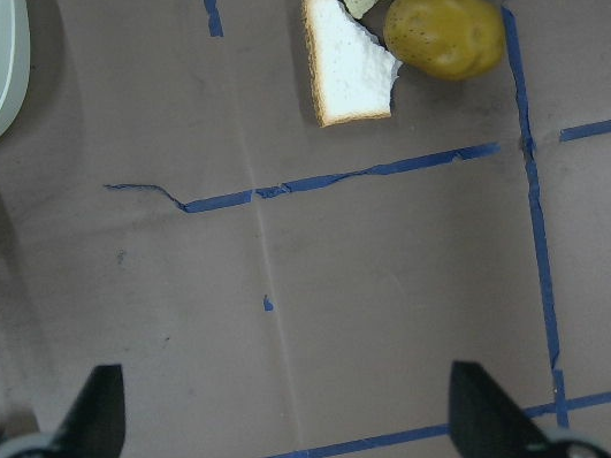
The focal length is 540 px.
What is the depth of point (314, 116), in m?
0.446
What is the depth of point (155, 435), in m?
0.476
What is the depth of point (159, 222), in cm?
45.6
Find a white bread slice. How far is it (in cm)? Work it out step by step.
Location: (353, 70)
Edge pixels: (309, 58), (384, 49)
Size in the image = sqrt((384 - 309)^2 + (58 - 49)^2) = 76 px
Real size ≈ 6.0 cm
Depth = focal length * real size / size in the image = 540 * 6.0 / 76 = 42.6 cm
